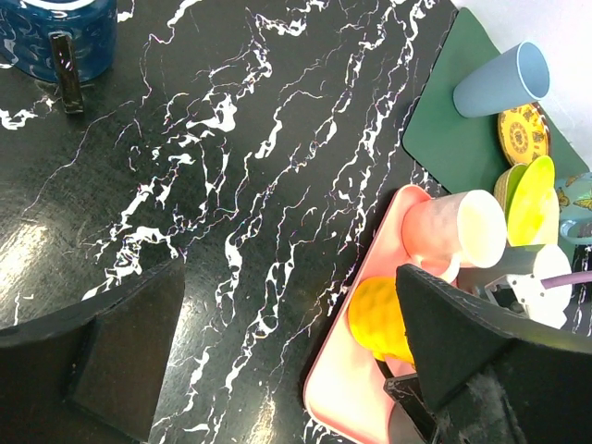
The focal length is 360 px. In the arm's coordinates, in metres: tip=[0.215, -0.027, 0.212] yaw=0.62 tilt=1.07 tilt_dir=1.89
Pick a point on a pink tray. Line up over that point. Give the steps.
Pink tray: at (346, 400)
Spot straight below the gripper: (188, 270)
Gap right in the image ≈ 0.178 m
Gap up in the image ≈ -0.141 m
Image right, in the arm's axes = (cos(yaw), sin(yaw)) = (cos(0.62), sin(0.62)) = (0.814, 0.581)
Image up, in the arm's axes = (-sin(yaw), cos(yaw)) = (-0.581, 0.814)
Move = gap right × image right + gap up × image up = 0.178 × (0.814, 0.581) + (-0.141) × (-0.581, 0.814) = (0.227, -0.011) m
Target = tip + move = (0.215, -0.027) + (0.227, -0.011) = (0.442, -0.038) m
Distance to move = √(0.227² + (-0.011)²) = 0.227 m
Lined up before the move (within 0.02 m)? 0.227 ≥ 0.02, so no
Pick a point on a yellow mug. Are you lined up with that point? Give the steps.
Yellow mug: at (375, 316)
Spot straight below the gripper: (188, 270)
Gap right in the image ≈ 0.174 m
Gap up in the image ≈ -0.044 m
Image right, in the arm's axes = (cos(yaw), sin(yaw)) = (cos(0.62), sin(0.62)) = (0.814, 0.581)
Image up, in the arm's axes = (-sin(yaw), cos(yaw)) = (-0.581, 0.814)
Move = gap right × image right + gap up × image up = 0.174 × (0.814, 0.581) + (-0.044) × (-0.581, 0.814) = (0.167, 0.065) m
Target = tip + move = (0.215, -0.027) + (0.167, 0.065) = (0.382, 0.038) m
Distance to move = √(0.167² + 0.065²) = 0.179 m
Lined up (within 0.02 m)? 0.179 ≥ 0.02, so no
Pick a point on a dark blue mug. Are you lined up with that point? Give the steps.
Dark blue mug: at (60, 41)
Spot straight below the gripper: (188, 270)
Gap right in the image ≈ -0.105 m
Gap up in the image ≈ 0.149 m
Image right, in the arm's axes = (cos(yaw), sin(yaw)) = (cos(0.62), sin(0.62)) = (0.814, 0.581)
Image up, in the arm's axes = (-sin(yaw), cos(yaw)) = (-0.581, 0.814)
Move = gap right × image right + gap up × image up = -0.105 × (0.814, 0.581) + 0.149 × (-0.581, 0.814) = (-0.172, 0.060) m
Target = tip + move = (0.215, -0.027) + (-0.172, 0.060) = (0.043, 0.033) m
Distance to move = √((-0.172)² + 0.060²) = 0.182 m
Lined up (within 0.02 m)? 0.182 ≥ 0.02, so no
